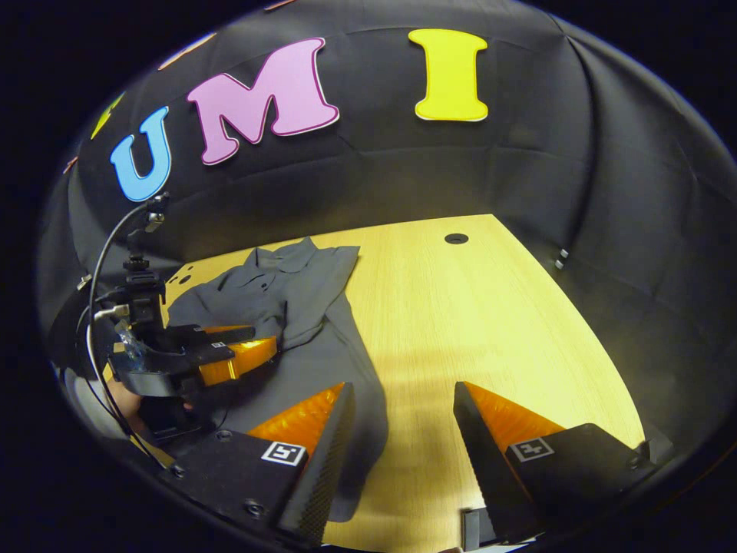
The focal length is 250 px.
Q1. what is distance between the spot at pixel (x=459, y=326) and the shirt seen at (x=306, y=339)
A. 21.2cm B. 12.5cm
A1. A. 21.2cm

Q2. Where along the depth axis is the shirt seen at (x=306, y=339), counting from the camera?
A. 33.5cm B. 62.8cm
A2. A. 33.5cm

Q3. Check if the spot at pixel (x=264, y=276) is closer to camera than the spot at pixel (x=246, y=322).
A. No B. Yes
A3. A. No

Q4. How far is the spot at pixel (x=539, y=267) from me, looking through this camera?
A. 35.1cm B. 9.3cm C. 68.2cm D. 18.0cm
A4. A. 35.1cm

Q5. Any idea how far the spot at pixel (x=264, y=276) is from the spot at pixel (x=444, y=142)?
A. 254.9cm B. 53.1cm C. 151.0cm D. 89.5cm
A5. B. 53.1cm

